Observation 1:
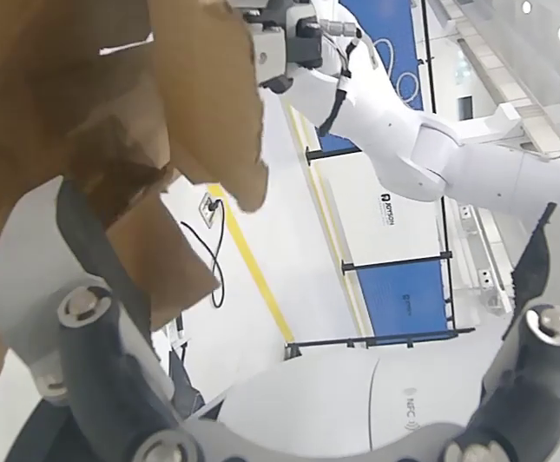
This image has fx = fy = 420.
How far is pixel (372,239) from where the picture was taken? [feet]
Around 13.6 feet.
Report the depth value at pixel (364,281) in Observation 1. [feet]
Around 13.9 feet.
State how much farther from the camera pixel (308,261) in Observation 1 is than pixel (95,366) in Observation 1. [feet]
Around 10.7 feet.
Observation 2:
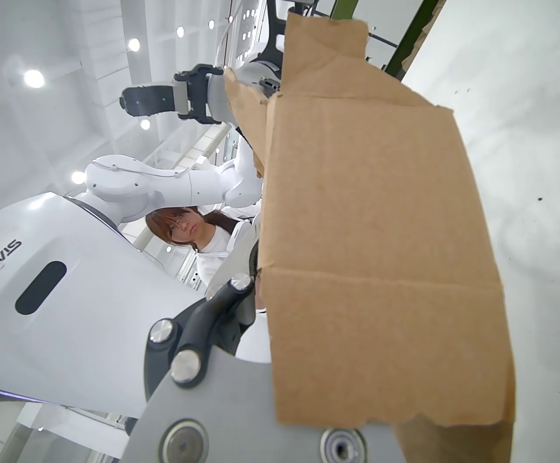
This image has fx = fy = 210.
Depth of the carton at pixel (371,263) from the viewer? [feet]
Around 0.2 feet.
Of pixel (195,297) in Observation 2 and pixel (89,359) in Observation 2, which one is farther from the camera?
Pixel (195,297) in Observation 2.
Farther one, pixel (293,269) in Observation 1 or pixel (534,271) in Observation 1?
Pixel (293,269) in Observation 1.
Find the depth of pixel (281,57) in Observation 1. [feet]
Around 0.6 feet.
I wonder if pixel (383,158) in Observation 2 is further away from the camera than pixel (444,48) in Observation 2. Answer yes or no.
No.
